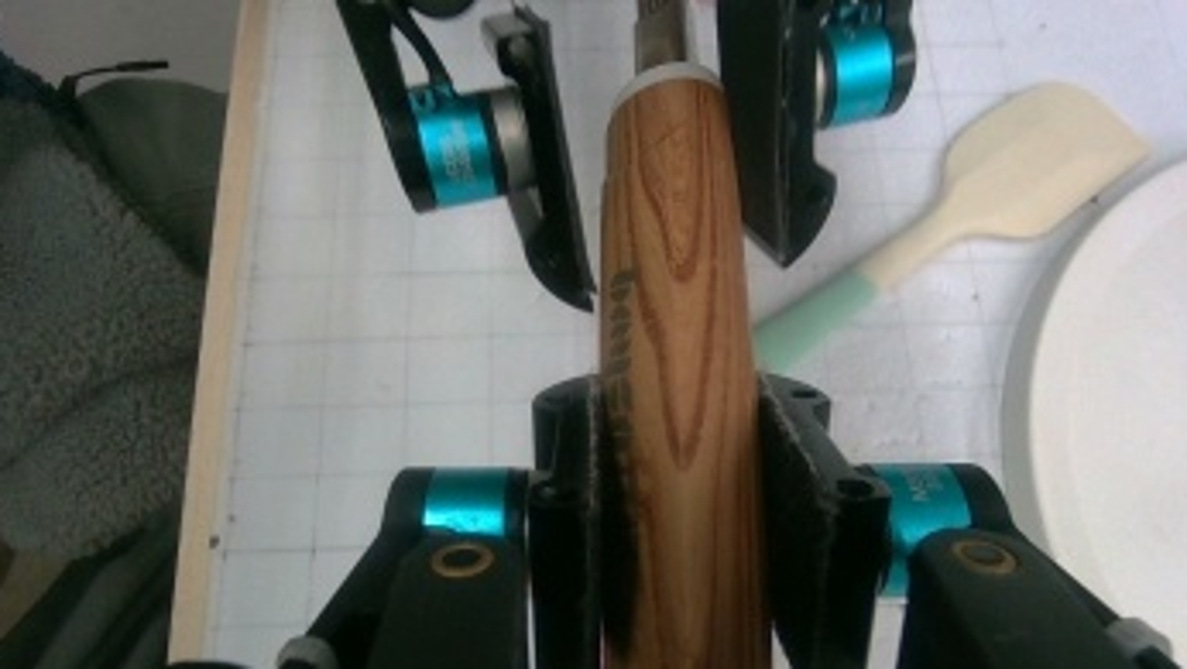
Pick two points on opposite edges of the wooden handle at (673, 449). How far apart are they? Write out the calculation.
Physical size ≈ 1.5 cm
Opposite edges: (616, 450), (757, 449)
Size in pixels = √((757 - 616)² + (450 - 449)²) = 141 px
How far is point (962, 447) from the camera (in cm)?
20.6
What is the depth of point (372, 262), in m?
0.220
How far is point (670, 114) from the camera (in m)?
0.093
